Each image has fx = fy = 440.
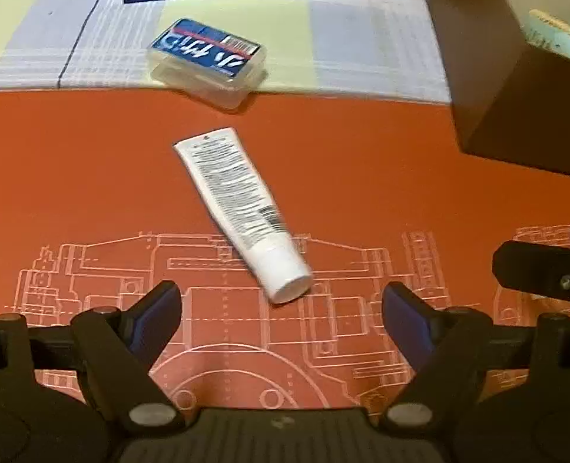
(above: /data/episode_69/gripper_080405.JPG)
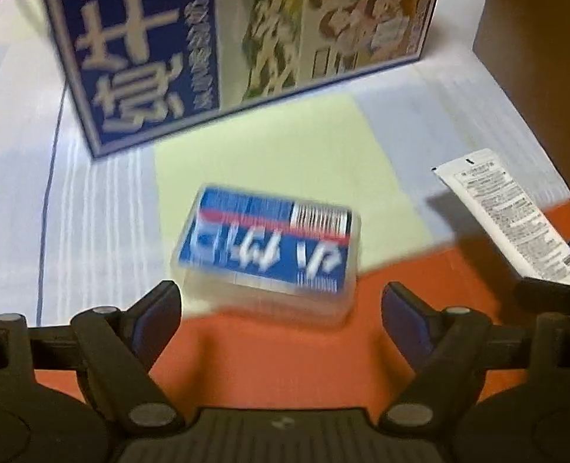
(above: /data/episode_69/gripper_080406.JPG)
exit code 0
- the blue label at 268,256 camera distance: 19.6 cm
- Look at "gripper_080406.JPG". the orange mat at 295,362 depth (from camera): 20.3 cm
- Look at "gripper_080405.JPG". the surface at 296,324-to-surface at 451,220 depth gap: 5.2 cm
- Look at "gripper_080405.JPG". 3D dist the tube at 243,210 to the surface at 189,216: 3.7 cm
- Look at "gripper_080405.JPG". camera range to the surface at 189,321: 24.9 cm
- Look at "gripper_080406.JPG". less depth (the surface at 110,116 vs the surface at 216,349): the surface at 216,349
